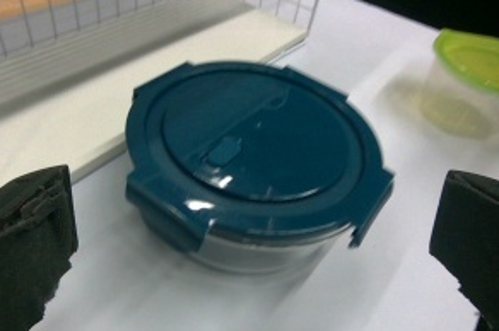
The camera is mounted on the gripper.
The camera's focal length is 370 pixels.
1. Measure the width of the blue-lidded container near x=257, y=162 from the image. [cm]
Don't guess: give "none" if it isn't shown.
13.7
